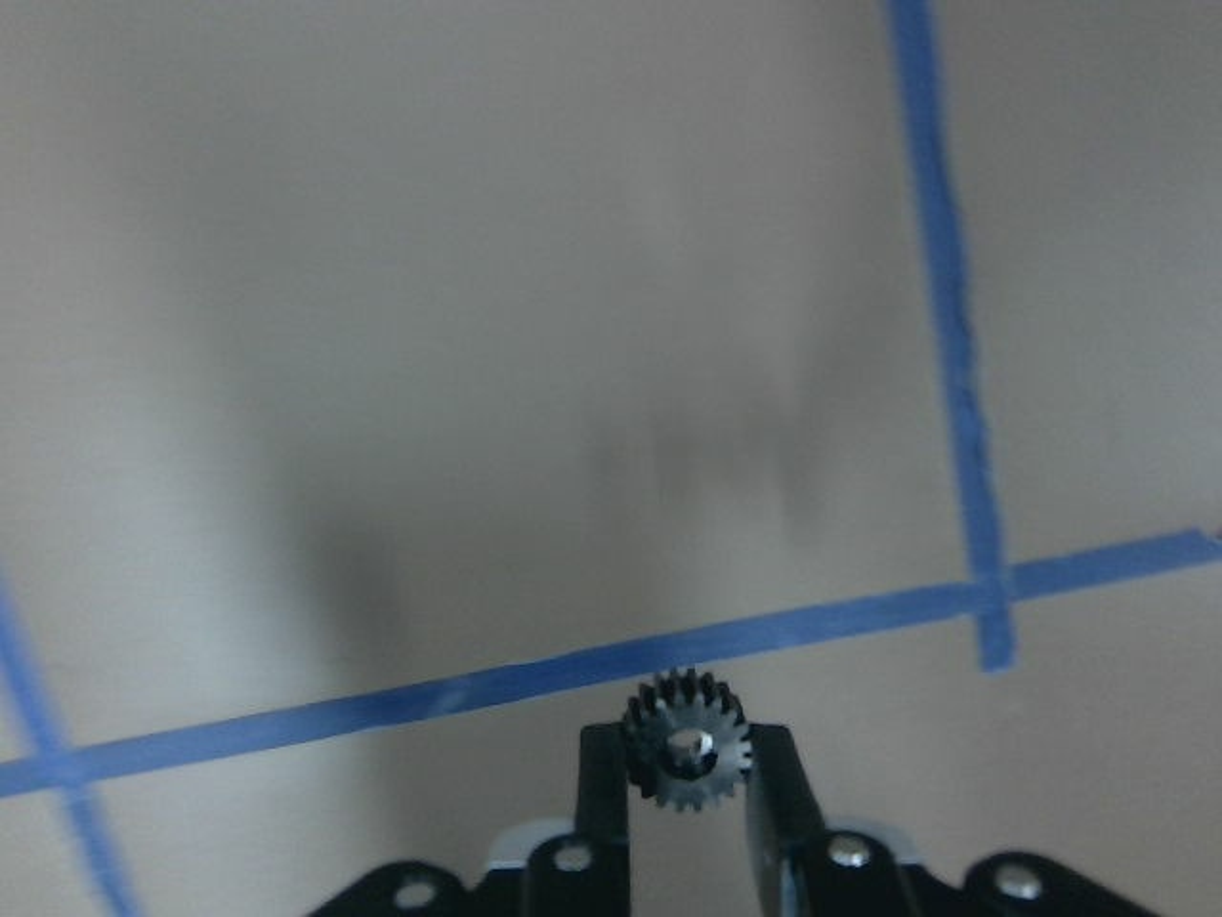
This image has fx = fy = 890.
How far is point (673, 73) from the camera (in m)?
0.195
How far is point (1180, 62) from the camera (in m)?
0.197
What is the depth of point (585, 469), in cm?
21.4
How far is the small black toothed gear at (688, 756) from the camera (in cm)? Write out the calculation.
True size ≈ 2.3 cm
Opposite edges: (680, 674), (694, 807)
Size in pixels = √((694 - 680)² + (807 - 674)²) = 134 px
Distance = focal length · true size / size in pixels = 890 · 2.3 / 134 = 15.3 cm
